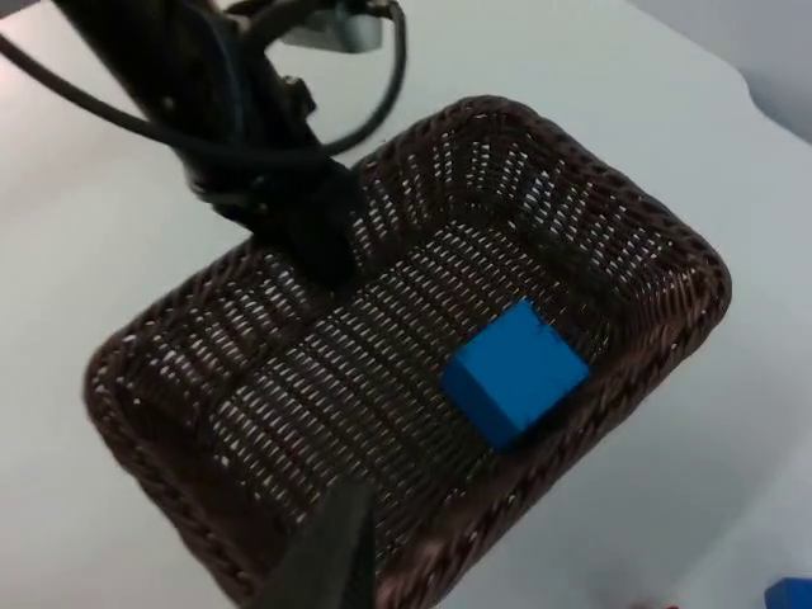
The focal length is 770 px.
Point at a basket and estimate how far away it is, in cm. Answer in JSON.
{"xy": [258, 387], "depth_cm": 47.8}
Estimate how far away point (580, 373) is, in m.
0.420
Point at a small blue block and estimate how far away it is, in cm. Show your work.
Position in the image: (517, 367)
Edges: (467, 413), (556, 334)
Size in pixels = sqrt((556 - 467)**2 + (413 - 334)**2) = 119 px
True size ~ 6.9 cm
Depth = focal length * true size / size in pixels = 770 * 6.9 / 119 = 44.6 cm
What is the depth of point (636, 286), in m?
0.473
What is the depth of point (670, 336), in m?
0.419
